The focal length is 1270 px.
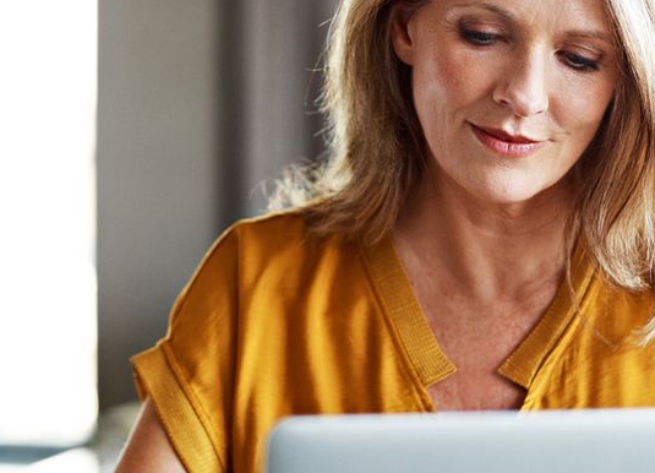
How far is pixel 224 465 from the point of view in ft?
4.13

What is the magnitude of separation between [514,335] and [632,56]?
1.00 ft

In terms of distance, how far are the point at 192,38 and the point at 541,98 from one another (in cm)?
414

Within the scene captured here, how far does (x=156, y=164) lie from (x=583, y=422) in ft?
15.0

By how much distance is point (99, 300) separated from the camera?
5182 mm

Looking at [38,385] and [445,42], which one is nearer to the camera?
[445,42]

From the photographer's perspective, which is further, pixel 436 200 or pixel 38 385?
pixel 38 385

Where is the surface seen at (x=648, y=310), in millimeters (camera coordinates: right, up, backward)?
(327, -75, -1296)

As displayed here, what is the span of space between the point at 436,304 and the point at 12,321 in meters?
4.12

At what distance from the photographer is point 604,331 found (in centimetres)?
129

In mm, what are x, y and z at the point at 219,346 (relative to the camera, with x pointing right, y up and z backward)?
(-110, -111, -1299)

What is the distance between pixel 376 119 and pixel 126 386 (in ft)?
13.0

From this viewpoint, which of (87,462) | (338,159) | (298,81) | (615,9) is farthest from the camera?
(298,81)

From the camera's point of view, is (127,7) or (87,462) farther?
(127,7)

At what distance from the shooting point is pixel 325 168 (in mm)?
1573

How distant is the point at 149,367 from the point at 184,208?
3.98 m

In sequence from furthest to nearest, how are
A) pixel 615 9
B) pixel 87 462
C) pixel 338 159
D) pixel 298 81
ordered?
pixel 298 81, pixel 87 462, pixel 338 159, pixel 615 9

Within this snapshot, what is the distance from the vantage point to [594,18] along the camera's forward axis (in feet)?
3.95

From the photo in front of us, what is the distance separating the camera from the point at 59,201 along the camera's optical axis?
17.3 feet

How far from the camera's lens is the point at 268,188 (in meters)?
5.27

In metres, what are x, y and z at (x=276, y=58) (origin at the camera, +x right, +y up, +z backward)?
(-0.21, 0.72, -5.10)

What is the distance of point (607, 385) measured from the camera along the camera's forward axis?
126cm

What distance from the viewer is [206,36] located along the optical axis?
521cm
